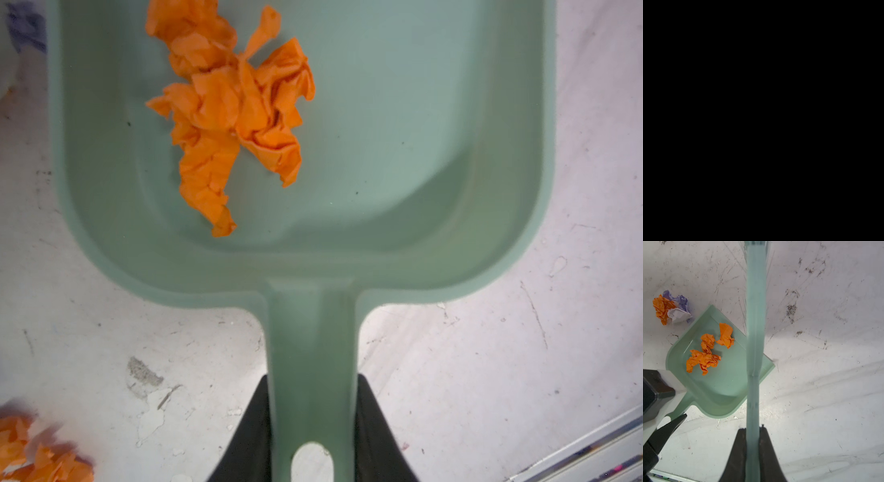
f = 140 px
### Quick one: depth of the surface at (730, 353)?
229 mm.

### how far away is the surface at (798, 316) from the camera in this shot
219 mm.

### Which is at a greater distance from the camera, the surface at (720, 430) or the surface at (677, 307)?
The surface at (720, 430).

### camera to the surface at (839, 393) distance pls
231 mm.

### I'd like the distance from the camera to the surface at (666, 321).
223 mm.

